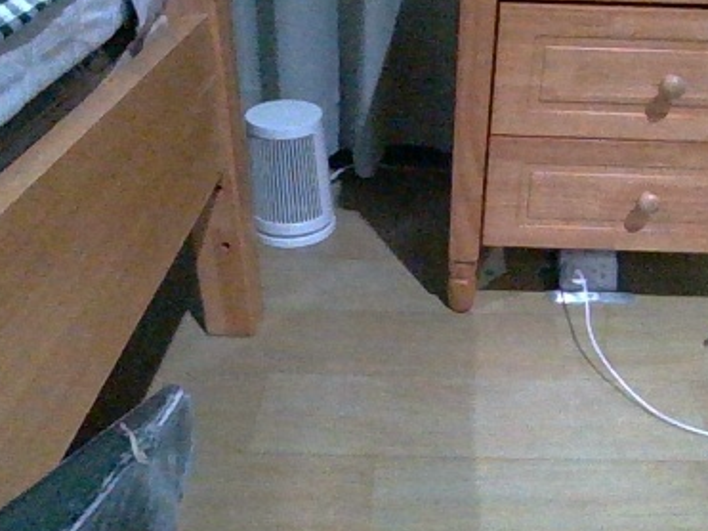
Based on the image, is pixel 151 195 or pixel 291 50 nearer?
pixel 151 195

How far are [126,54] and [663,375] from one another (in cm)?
67.5

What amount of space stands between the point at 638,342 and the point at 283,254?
20.45 inches

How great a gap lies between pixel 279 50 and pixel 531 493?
769mm

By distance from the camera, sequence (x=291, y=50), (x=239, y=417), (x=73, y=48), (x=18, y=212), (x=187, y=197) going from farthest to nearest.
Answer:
1. (x=291, y=50)
2. (x=239, y=417)
3. (x=187, y=197)
4. (x=73, y=48)
5. (x=18, y=212)

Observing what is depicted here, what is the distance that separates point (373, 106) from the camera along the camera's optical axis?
4.089ft

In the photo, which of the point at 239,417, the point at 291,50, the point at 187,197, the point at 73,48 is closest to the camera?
the point at 73,48

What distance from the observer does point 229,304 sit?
929 mm

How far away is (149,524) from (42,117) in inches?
18.35

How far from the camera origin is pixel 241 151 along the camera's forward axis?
848 mm

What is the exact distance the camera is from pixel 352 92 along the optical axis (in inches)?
48.81

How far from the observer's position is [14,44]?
1.512ft

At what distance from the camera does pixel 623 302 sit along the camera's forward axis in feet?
3.29

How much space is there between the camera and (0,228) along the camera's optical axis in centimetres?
39.4

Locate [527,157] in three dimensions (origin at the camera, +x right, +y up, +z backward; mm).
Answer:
(203, 126, -870)

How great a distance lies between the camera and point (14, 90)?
457mm

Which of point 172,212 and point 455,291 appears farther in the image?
point 455,291

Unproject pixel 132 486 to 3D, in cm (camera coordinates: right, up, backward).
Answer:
(-2.4, -2.4, -8.6)

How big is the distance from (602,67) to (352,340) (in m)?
0.44

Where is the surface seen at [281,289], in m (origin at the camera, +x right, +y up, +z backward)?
(-0.098, -0.033, -1.065)

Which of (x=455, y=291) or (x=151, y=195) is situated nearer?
(x=151, y=195)

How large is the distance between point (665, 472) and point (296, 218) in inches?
24.64

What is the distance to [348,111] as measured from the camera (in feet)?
4.16
